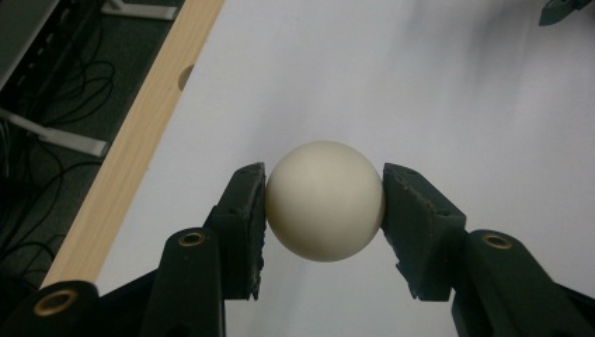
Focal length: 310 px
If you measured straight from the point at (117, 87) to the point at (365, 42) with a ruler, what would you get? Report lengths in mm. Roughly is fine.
1433 mm
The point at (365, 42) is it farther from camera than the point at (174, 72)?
nope
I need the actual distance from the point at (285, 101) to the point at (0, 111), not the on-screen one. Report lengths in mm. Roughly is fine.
1443 mm
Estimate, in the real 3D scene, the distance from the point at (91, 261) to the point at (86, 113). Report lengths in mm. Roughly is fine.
1326 mm
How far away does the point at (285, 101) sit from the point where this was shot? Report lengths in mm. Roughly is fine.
374 mm
